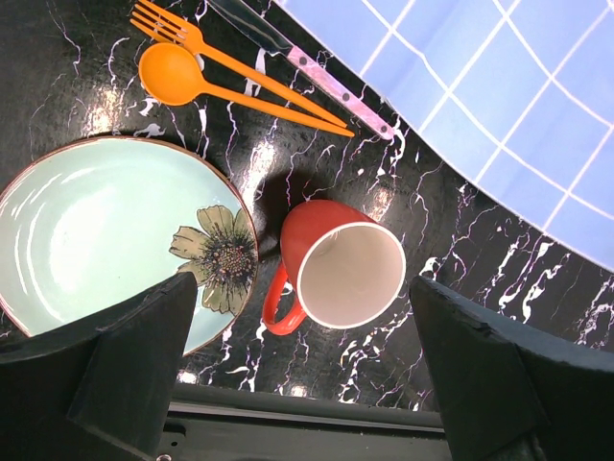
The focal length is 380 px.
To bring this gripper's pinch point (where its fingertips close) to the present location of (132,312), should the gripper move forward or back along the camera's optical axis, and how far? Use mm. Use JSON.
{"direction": "back", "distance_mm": 51}

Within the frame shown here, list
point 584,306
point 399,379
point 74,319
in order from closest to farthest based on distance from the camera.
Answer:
point 74,319
point 399,379
point 584,306

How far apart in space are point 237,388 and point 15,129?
30.3 cm

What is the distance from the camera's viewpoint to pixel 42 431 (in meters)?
0.07

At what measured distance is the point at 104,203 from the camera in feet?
0.95

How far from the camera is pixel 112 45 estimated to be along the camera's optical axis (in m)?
0.26

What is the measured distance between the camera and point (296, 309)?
27.4cm

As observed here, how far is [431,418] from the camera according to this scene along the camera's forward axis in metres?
0.51

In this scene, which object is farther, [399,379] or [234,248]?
[399,379]

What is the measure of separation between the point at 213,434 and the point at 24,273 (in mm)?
252

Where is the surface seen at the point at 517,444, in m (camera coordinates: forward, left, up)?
(0.076, -0.043, -0.043)

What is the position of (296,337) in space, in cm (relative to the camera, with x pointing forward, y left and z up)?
(39.4, 1.2, -10.9)

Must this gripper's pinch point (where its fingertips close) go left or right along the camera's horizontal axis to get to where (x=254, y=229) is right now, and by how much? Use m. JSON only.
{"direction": "left", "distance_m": 0.043}

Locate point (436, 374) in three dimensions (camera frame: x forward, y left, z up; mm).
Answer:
(122, -42, -46)

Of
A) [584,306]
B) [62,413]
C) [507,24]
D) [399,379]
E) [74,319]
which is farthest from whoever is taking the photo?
[584,306]

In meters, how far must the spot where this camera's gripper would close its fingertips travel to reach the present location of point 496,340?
0.08

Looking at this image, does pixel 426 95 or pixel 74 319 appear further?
pixel 426 95

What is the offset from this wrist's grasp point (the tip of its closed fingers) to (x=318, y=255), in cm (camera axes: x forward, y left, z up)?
(21.1, -1.2, -0.2)

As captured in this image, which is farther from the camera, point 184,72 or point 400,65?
point 400,65

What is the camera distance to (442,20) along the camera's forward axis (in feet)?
1.05

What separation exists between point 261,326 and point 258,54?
0.25 m

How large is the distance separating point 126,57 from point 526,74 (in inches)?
14.08

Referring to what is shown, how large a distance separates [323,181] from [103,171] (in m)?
0.18

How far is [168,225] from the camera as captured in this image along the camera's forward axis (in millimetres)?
309

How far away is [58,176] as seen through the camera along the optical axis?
263 millimetres

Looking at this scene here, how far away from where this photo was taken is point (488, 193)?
0.40 meters

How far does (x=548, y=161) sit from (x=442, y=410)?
387 mm
